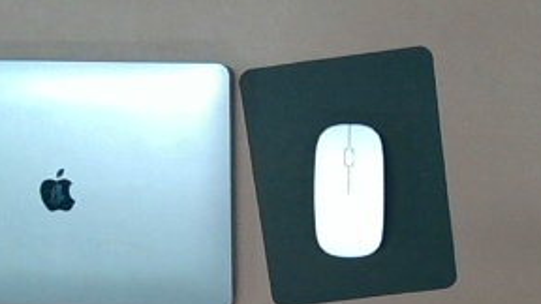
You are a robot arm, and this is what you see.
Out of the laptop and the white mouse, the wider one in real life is the laptop.
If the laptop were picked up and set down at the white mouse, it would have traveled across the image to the right.
